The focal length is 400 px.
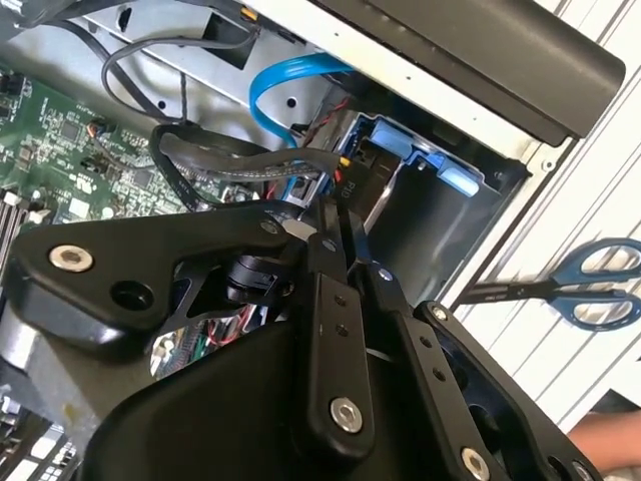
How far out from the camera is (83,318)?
6.5cm

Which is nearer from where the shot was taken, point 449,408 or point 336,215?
point 449,408

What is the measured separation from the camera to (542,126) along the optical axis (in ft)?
0.456

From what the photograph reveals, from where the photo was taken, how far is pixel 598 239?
1.078ft

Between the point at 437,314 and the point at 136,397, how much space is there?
0.086m

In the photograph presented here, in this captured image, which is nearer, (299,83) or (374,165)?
(374,165)

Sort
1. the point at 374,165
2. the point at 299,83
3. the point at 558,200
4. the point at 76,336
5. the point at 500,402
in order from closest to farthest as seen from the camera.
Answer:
the point at 76,336
the point at 500,402
the point at 374,165
the point at 299,83
the point at 558,200

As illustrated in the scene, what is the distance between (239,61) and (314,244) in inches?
4.81

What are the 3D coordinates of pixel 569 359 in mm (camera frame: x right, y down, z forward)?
(236, 114, 370)

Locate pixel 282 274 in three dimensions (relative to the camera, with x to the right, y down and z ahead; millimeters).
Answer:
(-10, 10, 112)

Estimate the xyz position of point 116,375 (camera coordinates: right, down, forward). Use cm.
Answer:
(-3.5, 2.3, 6.7)

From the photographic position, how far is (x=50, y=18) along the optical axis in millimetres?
162

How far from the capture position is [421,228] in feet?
0.728

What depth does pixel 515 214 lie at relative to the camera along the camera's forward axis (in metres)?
0.153

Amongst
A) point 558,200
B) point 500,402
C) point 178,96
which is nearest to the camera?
point 500,402

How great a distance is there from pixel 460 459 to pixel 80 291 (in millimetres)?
70

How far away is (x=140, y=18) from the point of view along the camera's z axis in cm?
19.0

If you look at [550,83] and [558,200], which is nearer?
[550,83]

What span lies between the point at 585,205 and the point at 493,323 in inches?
4.91

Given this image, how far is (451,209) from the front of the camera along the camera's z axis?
204 mm

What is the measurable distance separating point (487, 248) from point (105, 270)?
0.138m

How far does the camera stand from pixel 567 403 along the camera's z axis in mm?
389

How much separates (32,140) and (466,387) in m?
0.329
